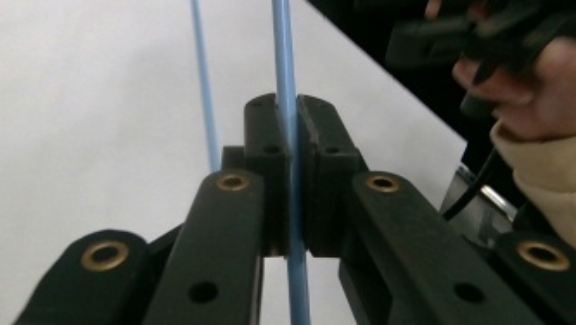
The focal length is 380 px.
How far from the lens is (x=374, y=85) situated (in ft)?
1.537

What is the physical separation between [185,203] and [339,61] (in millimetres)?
283

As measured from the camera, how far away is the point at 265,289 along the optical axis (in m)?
0.264

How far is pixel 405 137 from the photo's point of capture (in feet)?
1.454

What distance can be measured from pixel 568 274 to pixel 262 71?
34.9 centimetres

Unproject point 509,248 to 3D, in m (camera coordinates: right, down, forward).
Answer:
(0.038, 0.015, 0.066)

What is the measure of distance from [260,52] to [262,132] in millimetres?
320

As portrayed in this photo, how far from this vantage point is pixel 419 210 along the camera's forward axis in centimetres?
7.3

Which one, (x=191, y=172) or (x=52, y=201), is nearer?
(x=52, y=201)

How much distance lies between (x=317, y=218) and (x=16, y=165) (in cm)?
22.1

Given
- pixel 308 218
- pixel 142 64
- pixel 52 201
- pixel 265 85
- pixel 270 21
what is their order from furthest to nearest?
pixel 270 21 > pixel 265 85 > pixel 142 64 > pixel 52 201 > pixel 308 218

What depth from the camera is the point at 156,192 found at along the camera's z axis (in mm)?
261

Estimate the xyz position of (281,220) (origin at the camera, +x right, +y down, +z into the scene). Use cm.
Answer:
(-0.2, 1.4, 9.3)

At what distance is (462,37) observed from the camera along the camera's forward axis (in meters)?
0.215

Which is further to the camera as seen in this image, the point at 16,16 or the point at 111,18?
the point at 111,18

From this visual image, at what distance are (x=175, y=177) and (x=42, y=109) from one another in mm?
102

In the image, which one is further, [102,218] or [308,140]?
[102,218]

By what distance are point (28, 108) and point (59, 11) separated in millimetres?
105

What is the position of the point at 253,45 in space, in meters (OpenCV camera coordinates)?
(-0.037, -0.125, 0.400)

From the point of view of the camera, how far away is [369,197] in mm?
77

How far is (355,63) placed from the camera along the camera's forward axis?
47.5 cm

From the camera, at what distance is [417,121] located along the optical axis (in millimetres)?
471

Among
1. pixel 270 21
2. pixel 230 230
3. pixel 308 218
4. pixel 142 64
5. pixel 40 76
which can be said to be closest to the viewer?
pixel 230 230
